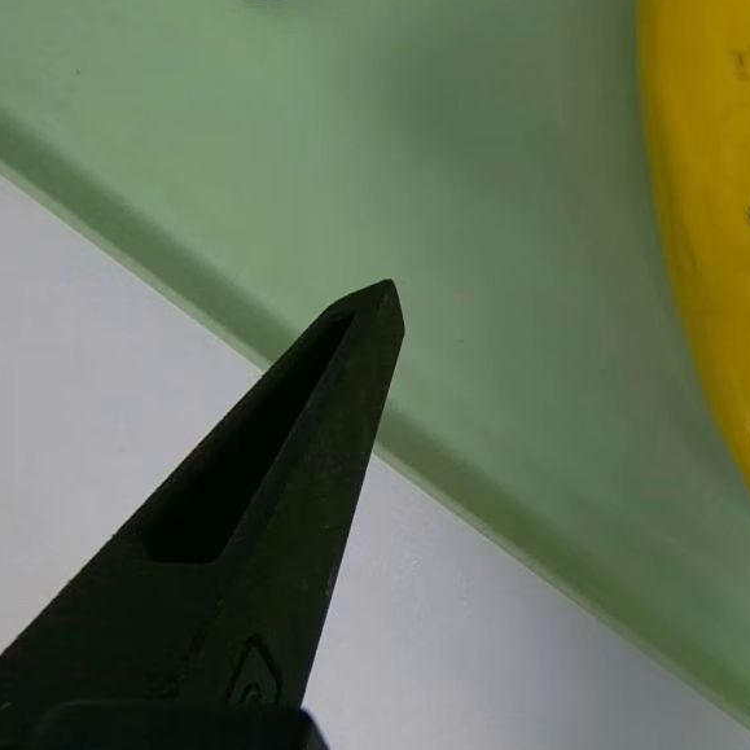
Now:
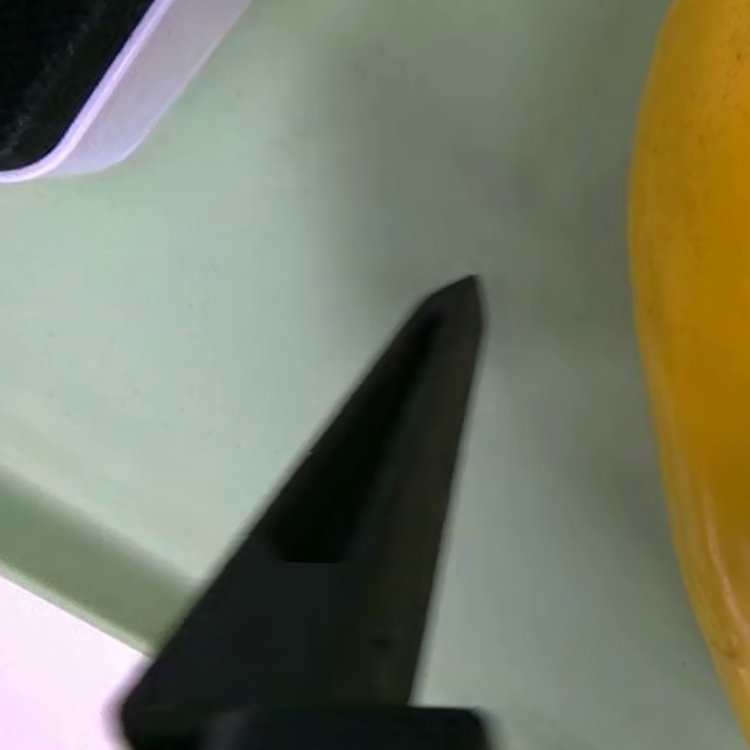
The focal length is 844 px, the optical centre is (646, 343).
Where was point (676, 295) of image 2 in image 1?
[665, 39]
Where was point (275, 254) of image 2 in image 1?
[391, 72]
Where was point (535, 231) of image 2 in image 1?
[570, 57]
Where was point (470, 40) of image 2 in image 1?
out of view
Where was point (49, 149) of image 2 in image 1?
out of view
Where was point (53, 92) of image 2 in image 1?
out of view
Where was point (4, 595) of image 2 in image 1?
[159, 346]
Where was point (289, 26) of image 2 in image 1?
out of view
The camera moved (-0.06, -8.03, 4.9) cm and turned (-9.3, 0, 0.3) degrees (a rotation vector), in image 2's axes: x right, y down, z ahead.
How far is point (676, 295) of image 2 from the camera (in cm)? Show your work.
Same point in image 1: (665, 39)
Lens distortion: small
Without the rotation = (665, 39) rotated by (9.3, 0, -0.3) degrees = (664, -127)
Parallax in y = -127 − 295 = -422 px
Pixels from centre = -127 − 343 = -470 px
Depth = (focal length × move down − pixels from centre × move ahead) ÷ parallax = (844 × (-8.03) − (-470) × 4.9) ÷ (-422) = (-6777.32 − (-2303)) ÷ (-422) = -4474.32 ÷ (-422) = 10.6 cm
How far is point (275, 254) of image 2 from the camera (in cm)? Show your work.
Same point in image 1: (391, 72)
Lens distortion: small
Without the rotation = (391, 72) rotated by (9.3, 0, -0.3) degrees = (371, -87)
Parallax in y = -87 − 254 = -341 px
Pixels from centre = -87 − 343 = -430 px
Depth = (focal length × move down − pixels from centre × move ahead) ÷ parallax = (844 × (-8.03) − (-430) × 4.9) ÷ (-341) = (-6777.32 − (-2107)) ÷ (-341) = -4670.32 ÷ (-341) = 13.7 cm
